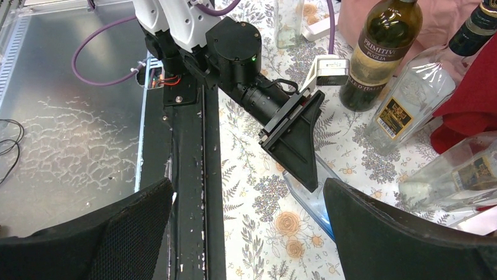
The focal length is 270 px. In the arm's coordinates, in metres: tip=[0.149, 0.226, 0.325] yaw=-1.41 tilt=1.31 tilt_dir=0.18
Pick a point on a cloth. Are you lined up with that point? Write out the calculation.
Cloth: at (473, 112)
Where the gripper would land if it went straight down: (267, 242)
Gap right in the image ≈ 0.276 m
Gap up in the image ≈ 0.141 m
Image right, in the arm's axes = (cos(yaw), sin(yaw)) = (cos(-1.41), sin(-1.41)) = (0.160, -0.987)
Image up, in the arm's axes = (-sin(yaw), cos(yaw)) = (0.987, 0.160)
Move = gap right × image right + gap up × image up = 0.276 × (0.160, -0.987) + 0.141 × (0.987, 0.160) = (0.183, -0.250) m
Goal = tip + move = (0.149, 0.226) + (0.183, -0.250) = (0.332, -0.024) m
Distance to move = √(0.183² + (-0.250)²) = 0.310 m
Lined up (within 0.02 m)? 0.310 ≥ 0.02, so no
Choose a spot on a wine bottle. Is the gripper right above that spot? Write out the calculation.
Wine bottle: at (394, 18)
Where the gripper would land if it went straight down: (267, 242)
Gap right in the image ≈ 0.181 m
Gap up in the image ≈ 0.255 m
Image right, in the arm's axes = (cos(yaw), sin(yaw)) = (cos(-1.41), sin(-1.41)) = (0.160, -0.987)
Image up, in the arm's axes = (-sin(yaw), cos(yaw)) = (0.987, 0.160)
Move = gap right × image right + gap up × image up = 0.181 × (0.160, -0.987) + 0.255 × (0.987, 0.160) = (0.281, -0.138) m
Goal = tip + move = (0.149, 0.226) + (0.281, -0.138) = (0.430, 0.088) m
Distance to move = √(0.281² + (-0.138)²) = 0.313 m
Lined up (within 0.02 m)? 0.313 ≥ 0.02, so no
